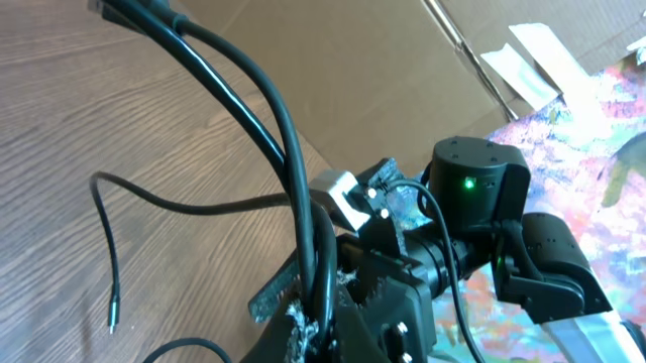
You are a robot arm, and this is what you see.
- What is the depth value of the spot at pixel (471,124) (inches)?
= 30.3
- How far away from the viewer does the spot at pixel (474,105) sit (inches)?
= 29.4
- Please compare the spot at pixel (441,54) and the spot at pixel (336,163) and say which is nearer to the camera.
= spot at pixel (441,54)
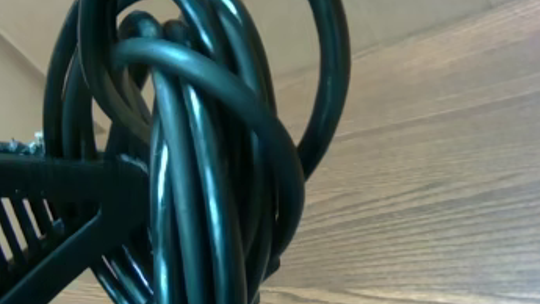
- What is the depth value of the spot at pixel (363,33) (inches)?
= 28.6
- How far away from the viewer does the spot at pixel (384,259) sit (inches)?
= 19.4
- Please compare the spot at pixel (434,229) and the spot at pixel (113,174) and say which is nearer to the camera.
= spot at pixel (113,174)
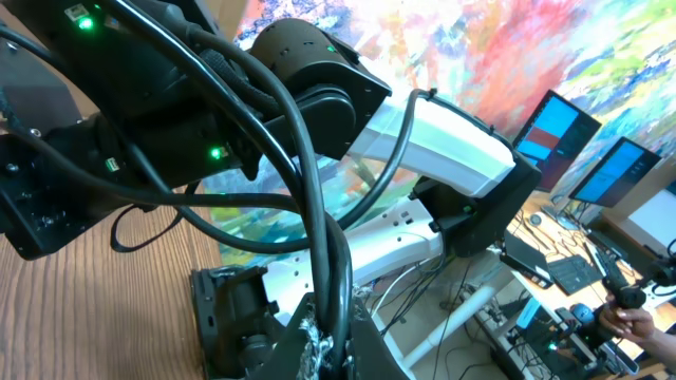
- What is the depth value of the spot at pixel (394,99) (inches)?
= 9.0
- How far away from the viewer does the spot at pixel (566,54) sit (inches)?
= 46.2
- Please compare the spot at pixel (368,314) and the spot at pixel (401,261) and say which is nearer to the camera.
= spot at pixel (368,314)
